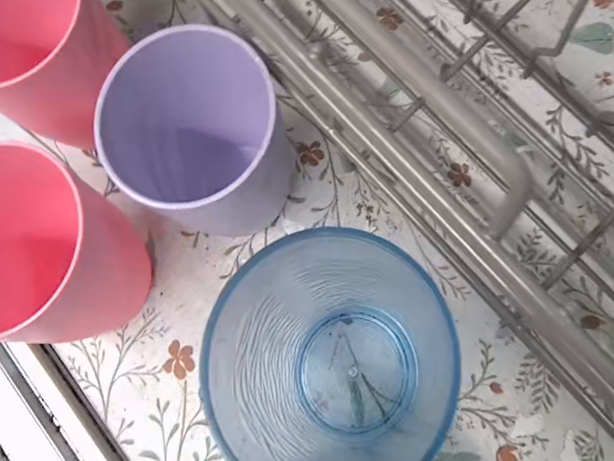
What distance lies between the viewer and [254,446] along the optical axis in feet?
0.684

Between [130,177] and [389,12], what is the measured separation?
7.54 inches

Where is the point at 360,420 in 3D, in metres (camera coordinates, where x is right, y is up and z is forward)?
(0.029, -0.093, 0.316)

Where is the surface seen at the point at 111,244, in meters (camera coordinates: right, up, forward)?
(-0.090, -0.006, 0.284)

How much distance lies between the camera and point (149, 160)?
0.985ft

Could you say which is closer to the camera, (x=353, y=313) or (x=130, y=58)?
(x=130, y=58)

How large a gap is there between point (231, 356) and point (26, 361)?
192mm

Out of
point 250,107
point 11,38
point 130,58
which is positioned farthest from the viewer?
point 11,38

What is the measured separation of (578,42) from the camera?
1.130 feet

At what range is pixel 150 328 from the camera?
345 millimetres

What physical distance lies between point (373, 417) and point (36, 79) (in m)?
0.225

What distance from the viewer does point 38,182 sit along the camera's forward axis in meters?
0.294

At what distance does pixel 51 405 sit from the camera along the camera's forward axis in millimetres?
346

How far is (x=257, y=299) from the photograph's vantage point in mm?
227

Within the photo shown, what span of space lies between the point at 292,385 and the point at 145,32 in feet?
0.754

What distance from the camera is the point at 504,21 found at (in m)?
0.349
